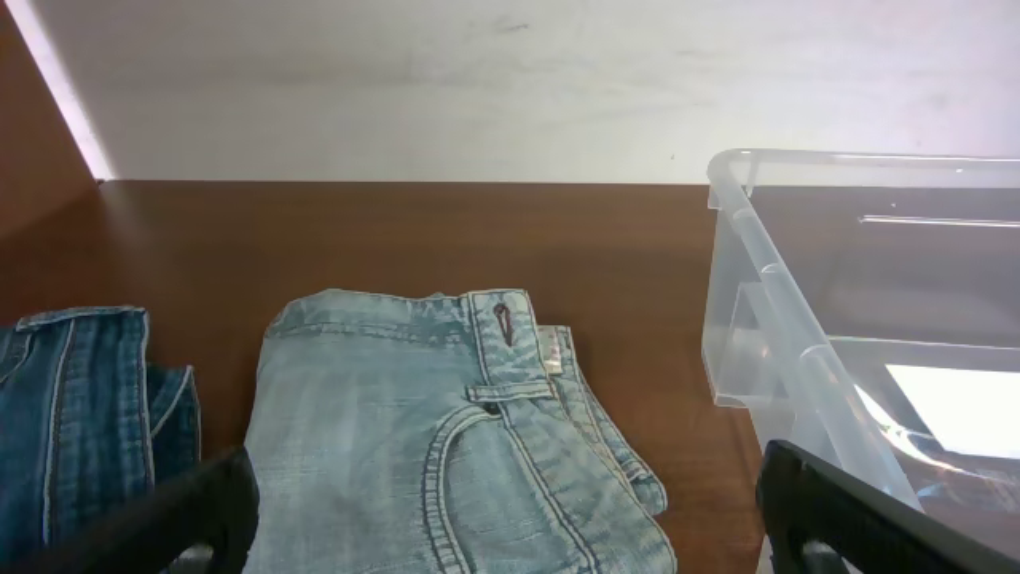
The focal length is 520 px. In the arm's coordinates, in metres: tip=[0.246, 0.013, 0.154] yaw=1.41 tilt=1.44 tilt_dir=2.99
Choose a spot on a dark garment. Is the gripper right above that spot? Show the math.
Dark garment: at (101, 436)
Where the gripper would land: below the picture
Error right in the picture ~ -0.202 m
Error up in the picture ~ 0.106 m
Picture right, in the arm's axes = (cos(yaw), sin(yaw)) = (cos(1.41), sin(1.41)) = (0.160, 0.987)
Picture up, in the arm's axes = (-sin(yaw), cos(yaw)) = (-0.987, 0.160)
Move = error right * picture right + error up * picture up = -0.202 * (0.160, 0.987) + 0.106 * (-0.987, 0.160) = (-0.137, -0.182) m
Goal = tip + move = (0.246, 0.013) + (-0.137, -0.182) = (0.109, -0.169) m
Length of the move = sqrt((-0.137)**2 + (-0.182)**2) = 0.228 m
Lined up (within 0.02 m)? 0.228 >= 0.02, so no
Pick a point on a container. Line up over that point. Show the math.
Container: at (863, 334)
Where the gripper would land: below the picture
Error right in the picture ~ 0.248 m
Error up in the picture ~ 0.227 m
Picture right, in the arm's axes = (cos(yaw), sin(yaw)) = (cos(1.41), sin(1.41)) = (0.160, 0.987)
Picture up, in the arm's axes = (-sin(yaw), cos(yaw)) = (-0.987, 0.160)
Move = error right * picture right + error up * picture up = 0.248 * (0.160, 0.987) + 0.227 * (-0.987, 0.160) = (-0.184, 0.281) m
Goal = tip + move = (0.246, 0.013) + (-0.184, 0.281) = (0.062, 0.294) m
Length of the move = sqrt((-0.184)**2 + 0.281**2) = 0.336 m
Lined up already (within 0.02 m)? 0.336 >= 0.02, so no
